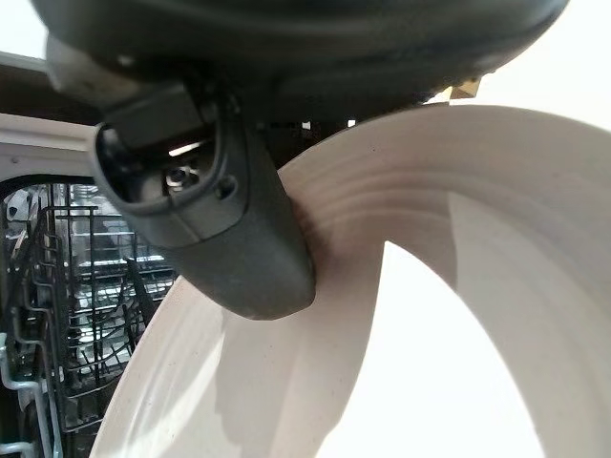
1. Quick one: the spot at (238, 385) or the spot at (287, 93), which is farther out from the camera?
spot at (238, 385)
2. I'd like the distance from the camera to the spot at (305, 381). Give it in cm. Number only.
13.0
3. Range to the spot at (574, 319) in cm? Number only.
8.7
4. Is the spot at (271, 21) more remote from the camera than the spot at (536, 385)? Write 1 for yes and 0 for no.
0
5. For this image, is the spot at (482, 114) less than 3.5 cm away from the camera? Write 1 for yes and 0 for no.
0
6. Calculate the distance from the spot at (536, 385) to the spot at (287, 93). Give it in cm. Number only.
11.8
7. Find the distance between the spot at (305, 381) and the spot at (574, 319). Give it in cm. Number only.
10.0
8. How far are the spot at (238, 385) and the spot at (271, 21) from each other in cm? Number only.
11.8
